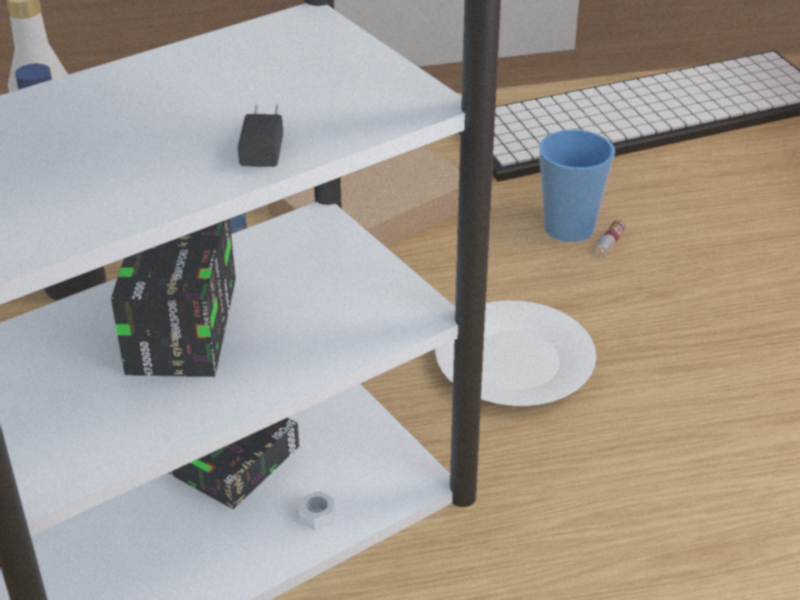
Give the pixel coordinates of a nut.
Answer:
(316, 503)

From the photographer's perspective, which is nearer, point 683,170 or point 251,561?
point 251,561

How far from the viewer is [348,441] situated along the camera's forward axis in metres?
1.076

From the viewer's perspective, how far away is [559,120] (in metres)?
1.467

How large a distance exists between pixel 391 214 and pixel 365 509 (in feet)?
1.222

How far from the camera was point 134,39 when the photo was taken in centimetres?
358.4

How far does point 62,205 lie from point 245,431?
202 mm

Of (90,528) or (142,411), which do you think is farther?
(90,528)

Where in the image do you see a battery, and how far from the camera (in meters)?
(610,238), 1.295 meters

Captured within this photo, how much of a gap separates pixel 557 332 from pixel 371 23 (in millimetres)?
2290

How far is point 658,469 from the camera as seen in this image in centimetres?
106.7

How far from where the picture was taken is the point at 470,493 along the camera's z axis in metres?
1.027

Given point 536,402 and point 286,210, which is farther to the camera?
point 286,210

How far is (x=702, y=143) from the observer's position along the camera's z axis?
1.460 m

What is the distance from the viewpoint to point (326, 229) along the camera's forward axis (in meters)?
1.015

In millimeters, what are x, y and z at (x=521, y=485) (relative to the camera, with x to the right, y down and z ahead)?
(98, 150, 1053)

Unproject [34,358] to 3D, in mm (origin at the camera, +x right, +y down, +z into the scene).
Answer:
(-252, 40, 896)

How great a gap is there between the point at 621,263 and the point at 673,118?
0.882 feet

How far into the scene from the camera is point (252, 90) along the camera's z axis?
0.838 m
